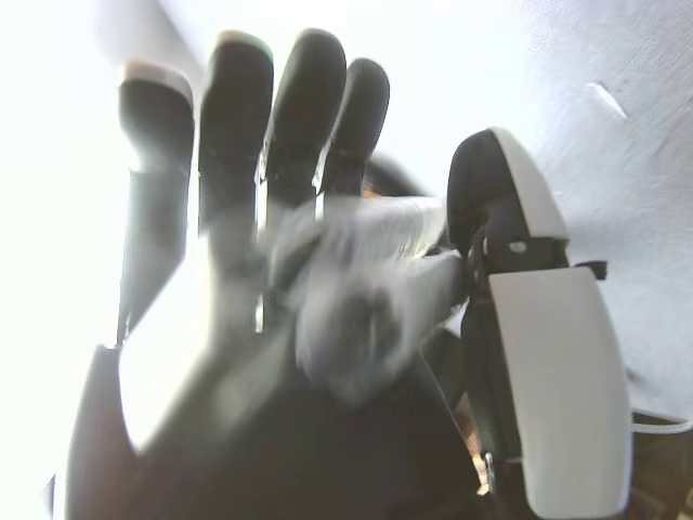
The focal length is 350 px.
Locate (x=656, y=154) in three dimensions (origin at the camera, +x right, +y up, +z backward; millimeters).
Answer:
(118, 48, -124)

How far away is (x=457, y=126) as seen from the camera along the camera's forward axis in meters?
0.182

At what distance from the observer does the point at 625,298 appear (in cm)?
21.7

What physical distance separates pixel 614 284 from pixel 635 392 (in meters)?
0.224

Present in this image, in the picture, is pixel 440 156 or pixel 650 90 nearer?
pixel 650 90

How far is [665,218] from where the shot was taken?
0.145 metres

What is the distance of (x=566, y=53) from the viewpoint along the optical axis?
11.5 cm

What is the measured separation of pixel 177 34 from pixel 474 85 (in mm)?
294

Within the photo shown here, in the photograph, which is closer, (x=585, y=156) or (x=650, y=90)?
(x=650, y=90)

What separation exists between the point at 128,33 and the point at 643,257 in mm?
434

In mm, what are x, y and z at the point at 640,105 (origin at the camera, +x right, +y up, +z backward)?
(102, 61, -114)

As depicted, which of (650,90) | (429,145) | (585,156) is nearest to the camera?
(650,90)

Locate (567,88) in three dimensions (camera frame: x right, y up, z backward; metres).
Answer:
(0.083, 0.072, -0.126)

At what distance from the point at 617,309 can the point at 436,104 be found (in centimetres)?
18.9

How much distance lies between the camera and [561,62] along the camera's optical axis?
0.390ft

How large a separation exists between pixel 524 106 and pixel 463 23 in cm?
4.3

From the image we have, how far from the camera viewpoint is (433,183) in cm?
24.5

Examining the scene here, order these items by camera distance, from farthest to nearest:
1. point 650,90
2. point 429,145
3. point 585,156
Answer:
point 429,145 → point 585,156 → point 650,90

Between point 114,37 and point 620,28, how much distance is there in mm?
386

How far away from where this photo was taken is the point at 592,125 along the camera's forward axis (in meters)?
0.132

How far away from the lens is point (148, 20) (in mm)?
292

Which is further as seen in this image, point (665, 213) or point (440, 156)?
point (440, 156)

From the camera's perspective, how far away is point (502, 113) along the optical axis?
0.155 metres
